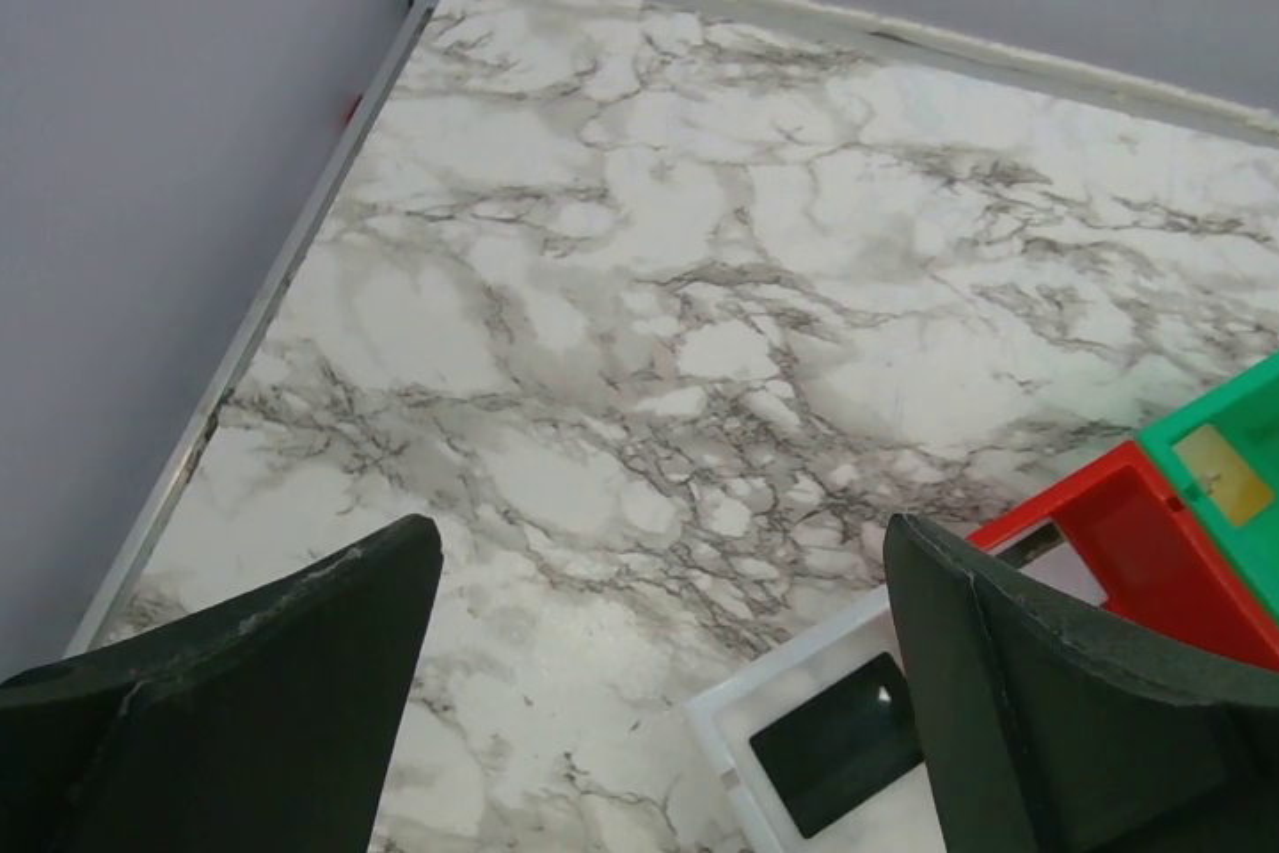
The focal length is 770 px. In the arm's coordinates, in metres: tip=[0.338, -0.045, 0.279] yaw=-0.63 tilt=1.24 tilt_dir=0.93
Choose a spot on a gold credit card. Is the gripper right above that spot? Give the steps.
Gold credit card: pixel (1240, 493)
Where the gripper would land: (668, 659)
Offset right in the image: about 0.318 m
Offset up in the image: about 0.085 m
Image right, in the arm's axes = (cos(yaw), sin(yaw)) = (cos(-0.63), sin(-0.63)) = (0.808, -0.589)
Image up, in the arm's axes = (-sin(yaw), cos(yaw)) = (0.589, 0.808)
Move = offset right * image right + offset up * image up = 0.318 * (0.808, -0.589) + 0.085 * (0.589, 0.808) = (0.307, -0.119) m
Goal = tip + move = (0.338, -0.045) + (0.307, -0.119) = (0.645, -0.164) m
Length of the move = sqrt(0.307^2 + (-0.119)^2) = 0.329 m
Lined up (within 0.02 m)? 0.329 >= 0.02, so no
